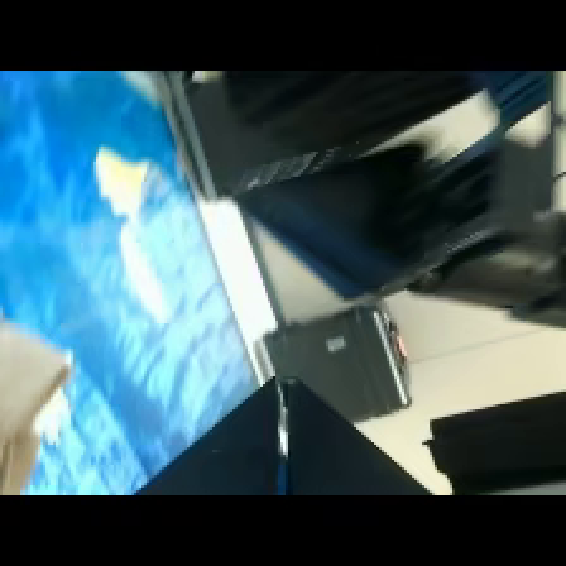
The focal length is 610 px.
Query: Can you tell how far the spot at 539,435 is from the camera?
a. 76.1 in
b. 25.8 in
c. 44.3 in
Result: c
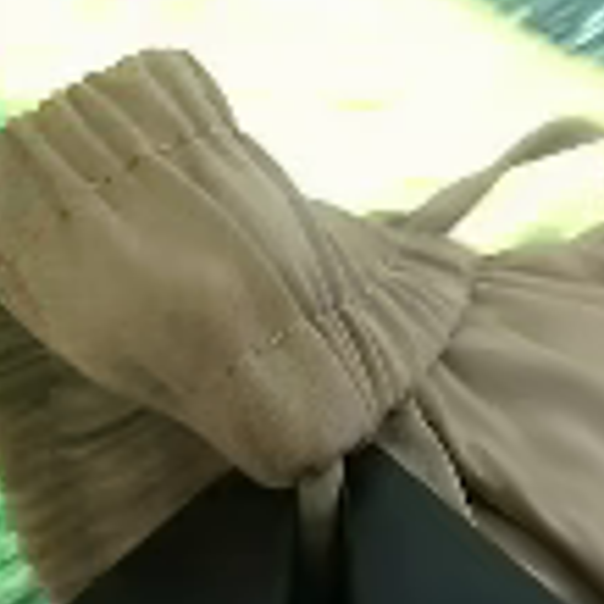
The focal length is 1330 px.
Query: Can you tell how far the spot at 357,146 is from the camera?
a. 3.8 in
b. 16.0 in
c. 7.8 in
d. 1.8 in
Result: b
